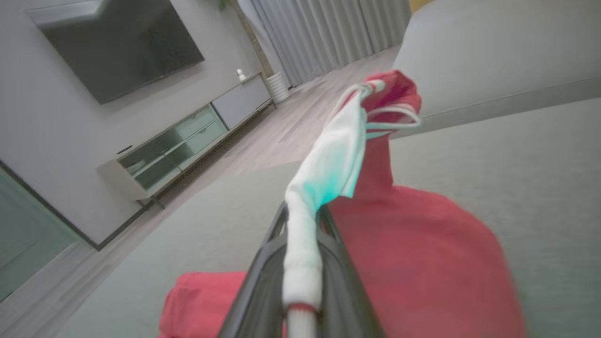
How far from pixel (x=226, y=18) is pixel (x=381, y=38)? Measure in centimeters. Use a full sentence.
Taking depth into account, pixel (x=381, y=38) and pixel (x=226, y=18) are 198.8 centimeters apart.
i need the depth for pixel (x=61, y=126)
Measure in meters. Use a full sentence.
In this image, the depth of pixel (x=61, y=126) is roughly 1.578 meters.
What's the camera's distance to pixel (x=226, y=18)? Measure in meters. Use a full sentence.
Pixel (x=226, y=18) is at a depth of 2.873 meters.
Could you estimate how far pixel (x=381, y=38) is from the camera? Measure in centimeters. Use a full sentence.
Pixel (x=381, y=38) appears at a camera distance of 293.8 centimeters.
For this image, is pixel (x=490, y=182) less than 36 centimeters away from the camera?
yes
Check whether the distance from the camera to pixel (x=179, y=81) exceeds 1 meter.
yes
